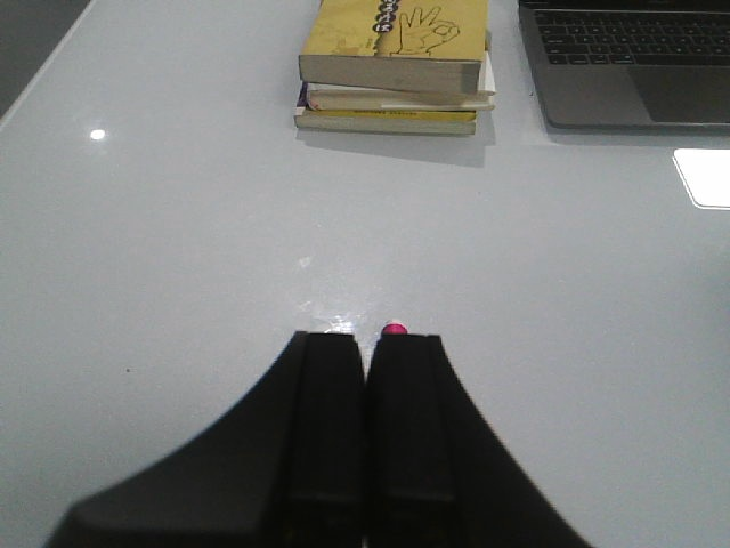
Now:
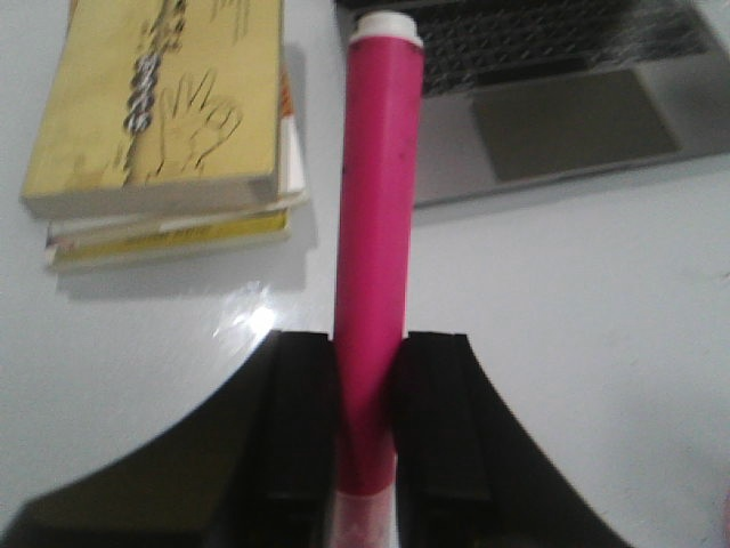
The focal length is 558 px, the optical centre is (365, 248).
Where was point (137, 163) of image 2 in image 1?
[382, 47]
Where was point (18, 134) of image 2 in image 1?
[273, 53]
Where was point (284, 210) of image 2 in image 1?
[474, 111]
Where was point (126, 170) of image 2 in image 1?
[374, 49]
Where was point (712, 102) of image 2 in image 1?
out of view
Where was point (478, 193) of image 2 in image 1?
[633, 126]
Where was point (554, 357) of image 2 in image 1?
[695, 237]
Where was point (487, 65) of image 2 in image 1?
[645, 52]
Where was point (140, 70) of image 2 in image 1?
[386, 2]
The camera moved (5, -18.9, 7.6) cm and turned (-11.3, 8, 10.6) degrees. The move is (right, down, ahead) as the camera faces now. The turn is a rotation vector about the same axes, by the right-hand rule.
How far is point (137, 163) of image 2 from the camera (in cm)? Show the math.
Same point in image 1: (382, 47)
Lens distortion: small
With the camera's turn undone = (382, 47) rotated by (11.3, -8, -10.6) degrees = (249, -83)
Shift in y = -83 − 163 = -246 px
Pixels from centre = -83 − 248 = -331 px
Depth = (focal length × move down − pixels from centre × move ahead) ÷ shift = (558 × (-18.9) − (-331) × 7.6) ÷ (-246) = (-10546.2 − (-2515.6)) ÷ (-246) = -8030.6 ÷ (-246) = 32.6 cm
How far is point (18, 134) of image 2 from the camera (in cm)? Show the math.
Same point in image 1: (273, 53)
Lens distortion: small
With the camera's turn undone = (273, 53) rotated by (11.3, -8, -10.6) degrees = (127, -60)
Shift in y = -60 − 134 = -194 px
Pixels from centre = -60 − 248 = -308 px
Depth = (focal length × move down − pixels from centre × move ahead) ÷ shift = (558 × (-18.9) − (-308) × 7.6) ÷ (-194) = (-10546.2 − (-2340.8)) ÷ (-194) = -8205.4 ÷ (-194) = 42.3 cm
